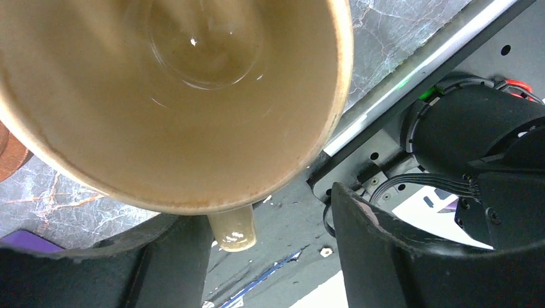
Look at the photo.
(1) The beige ceramic mug at pixel (174,96) is further than pixel (165,224) by how much?
Solution: 3.5 centimeters
(2) Which is farther out, pixel (238,35) or pixel (1,217)?
Solution: Pixel (1,217)
(3) Is pixel (522,145) or pixel (130,221) the nearer one?
Solution: Pixel (522,145)
(4) What's the z-distance of pixel (32,200) from the camera?
Solution: 18.0 centimeters
(5) Is pixel (154,23) in excess of 6.3 centimeters from the lens? Write 1 for yes and 0 for no.
Solution: 1
(6) what is distance between pixel (1,217) and the beige ceramic mug at pixel (174,96)
Solution: 16.3 centimeters
(7) Judging from the image, how far is pixel (238,35) from pixel (522,145)?
Solution: 12.9 centimeters
